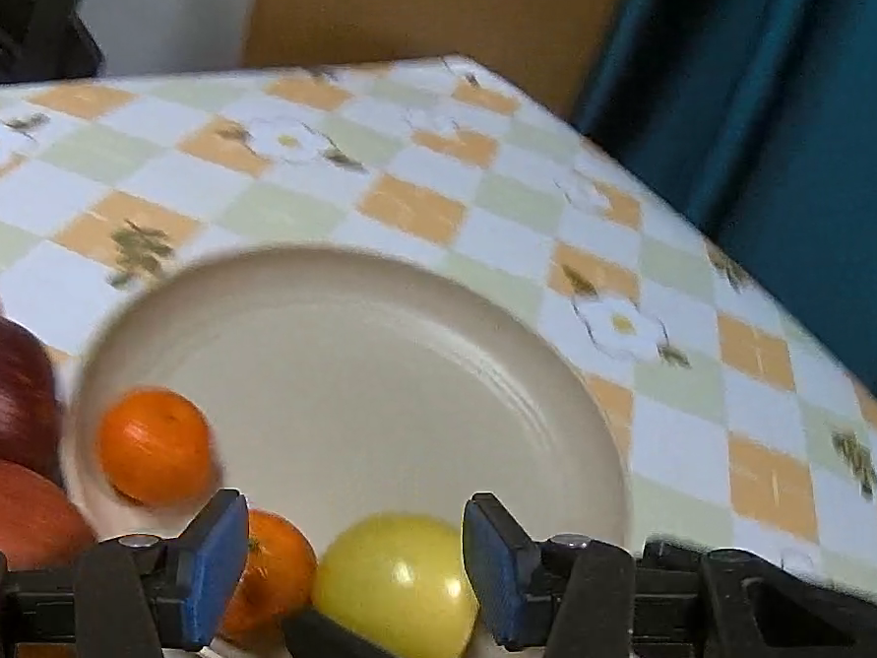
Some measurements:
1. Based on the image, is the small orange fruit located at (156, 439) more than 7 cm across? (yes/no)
no
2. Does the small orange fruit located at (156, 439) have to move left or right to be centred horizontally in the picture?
right
